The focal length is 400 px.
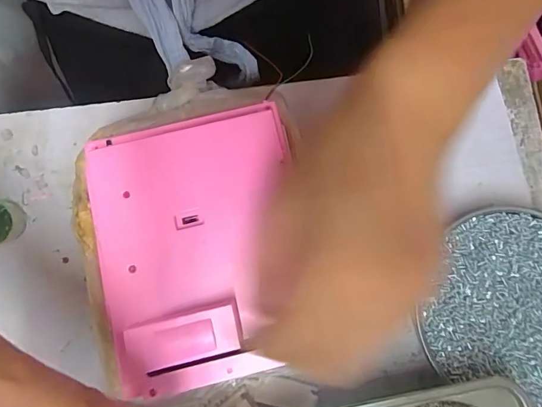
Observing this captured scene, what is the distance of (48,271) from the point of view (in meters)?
0.305

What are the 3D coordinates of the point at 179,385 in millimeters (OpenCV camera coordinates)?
(-52, 101, 245)

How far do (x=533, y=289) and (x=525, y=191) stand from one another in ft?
0.240

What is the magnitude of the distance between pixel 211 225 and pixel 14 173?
0.573 ft

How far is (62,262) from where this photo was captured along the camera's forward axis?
1.003ft

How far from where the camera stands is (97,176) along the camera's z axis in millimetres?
256

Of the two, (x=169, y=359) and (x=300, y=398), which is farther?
(x=300, y=398)

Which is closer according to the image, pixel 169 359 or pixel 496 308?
pixel 169 359

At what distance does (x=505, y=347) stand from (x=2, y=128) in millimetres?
401

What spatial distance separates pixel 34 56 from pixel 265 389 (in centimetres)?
86.0

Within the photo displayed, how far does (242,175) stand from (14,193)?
18.6cm

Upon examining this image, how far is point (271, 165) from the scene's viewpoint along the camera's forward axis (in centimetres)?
24.7

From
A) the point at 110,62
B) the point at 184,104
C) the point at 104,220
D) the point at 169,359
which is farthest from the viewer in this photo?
the point at 110,62

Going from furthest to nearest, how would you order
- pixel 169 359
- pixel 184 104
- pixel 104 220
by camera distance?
pixel 184 104 → pixel 104 220 → pixel 169 359

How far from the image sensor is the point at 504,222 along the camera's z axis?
0.290 metres

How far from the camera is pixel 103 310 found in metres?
0.258

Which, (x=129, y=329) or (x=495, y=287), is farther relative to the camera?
(x=495, y=287)

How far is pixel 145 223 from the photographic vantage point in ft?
0.818

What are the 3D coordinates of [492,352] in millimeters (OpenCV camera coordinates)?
(151, 100, 290)

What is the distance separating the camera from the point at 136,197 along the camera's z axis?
0.249 m

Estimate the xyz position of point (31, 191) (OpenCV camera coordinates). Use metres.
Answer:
(-0.180, -0.011, 0.307)

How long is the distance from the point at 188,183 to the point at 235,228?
0.040 m

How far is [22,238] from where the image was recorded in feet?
1.010
